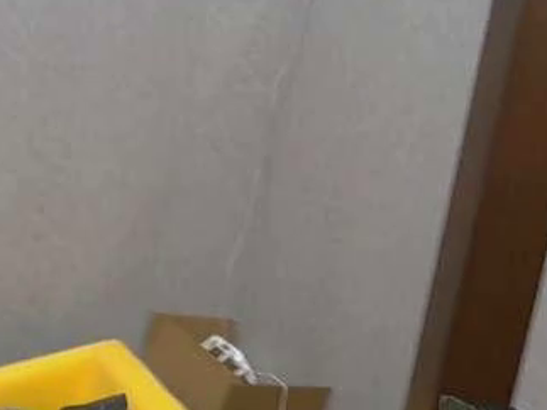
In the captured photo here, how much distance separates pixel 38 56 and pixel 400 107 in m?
1.009

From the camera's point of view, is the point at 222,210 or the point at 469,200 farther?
the point at 222,210

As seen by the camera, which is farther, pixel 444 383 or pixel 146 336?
pixel 146 336

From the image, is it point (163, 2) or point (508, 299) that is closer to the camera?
point (508, 299)

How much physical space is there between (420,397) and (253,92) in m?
1.911

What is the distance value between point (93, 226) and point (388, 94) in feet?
3.111

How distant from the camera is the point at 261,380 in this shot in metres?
2.020

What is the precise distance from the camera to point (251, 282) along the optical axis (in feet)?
7.216

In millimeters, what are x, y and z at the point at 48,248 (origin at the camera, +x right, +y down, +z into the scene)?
(-671, 129, 1952)

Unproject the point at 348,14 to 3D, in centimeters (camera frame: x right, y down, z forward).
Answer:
(21.7, -55.5, 199.3)

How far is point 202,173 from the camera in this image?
2.147 m

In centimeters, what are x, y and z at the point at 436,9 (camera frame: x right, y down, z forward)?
(39.1, -47.0, 164.9)

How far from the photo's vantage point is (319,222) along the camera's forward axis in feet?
6.315

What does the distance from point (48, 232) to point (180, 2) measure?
2.616 ft

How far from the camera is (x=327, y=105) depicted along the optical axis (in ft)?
6.544

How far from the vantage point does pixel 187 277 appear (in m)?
2.170

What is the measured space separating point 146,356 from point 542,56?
6.333ft

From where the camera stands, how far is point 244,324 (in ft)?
7.211

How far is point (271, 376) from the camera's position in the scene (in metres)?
1.988

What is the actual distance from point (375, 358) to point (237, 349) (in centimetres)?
69.4

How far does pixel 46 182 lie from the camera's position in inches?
75.79
